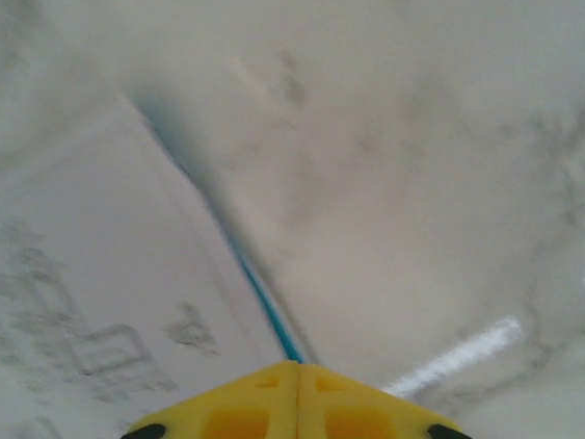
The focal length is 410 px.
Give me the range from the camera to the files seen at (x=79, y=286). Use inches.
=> about 7.1 inches
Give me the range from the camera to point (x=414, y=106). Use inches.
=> about 4.8 inches
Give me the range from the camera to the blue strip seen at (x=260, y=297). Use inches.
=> about 6.2 inches
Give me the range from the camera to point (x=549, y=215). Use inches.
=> about 4.8 inches
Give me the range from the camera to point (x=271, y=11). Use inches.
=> about 4.9 inches
